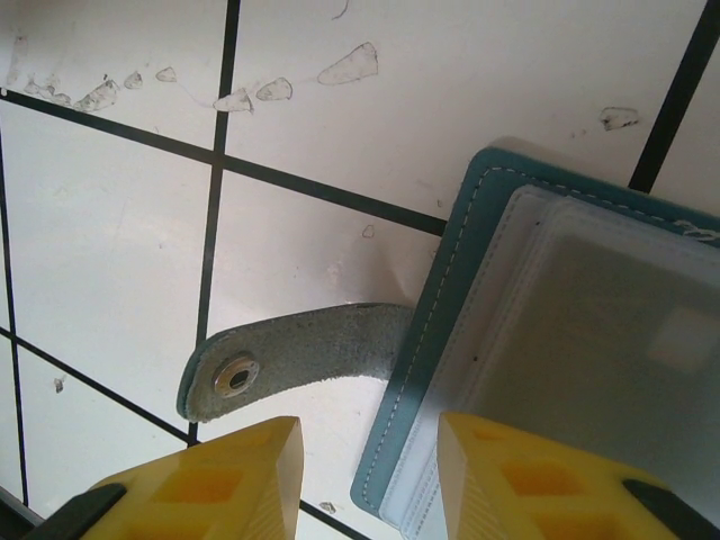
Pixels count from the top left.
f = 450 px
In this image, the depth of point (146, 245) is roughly 14.2 centimetres.
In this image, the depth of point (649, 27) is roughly 7.8 centimetres.
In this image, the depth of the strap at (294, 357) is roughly 9.9 centimetres.
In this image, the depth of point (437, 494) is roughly 11.0 centimetres.
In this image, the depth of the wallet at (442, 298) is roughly 10.1 centimetres.
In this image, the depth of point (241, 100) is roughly 11.5 centimetres.
